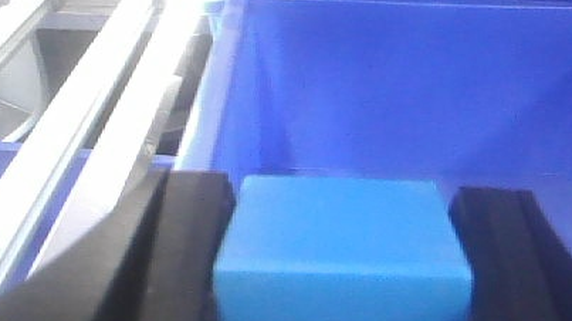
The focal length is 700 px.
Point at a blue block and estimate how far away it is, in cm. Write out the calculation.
Position in the image: (342, 274)
Opposite edges: (220, 313), (467, 313)
Span in the image = 467 − 220 = 247 px
Physical span ≈ 3.3 cm
Distance = focal length × physical span / span in the image = 700 × 3.3 / 247 = 9.4 cm
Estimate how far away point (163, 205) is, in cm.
10.6
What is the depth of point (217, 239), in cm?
10.0
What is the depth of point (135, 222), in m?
0.102
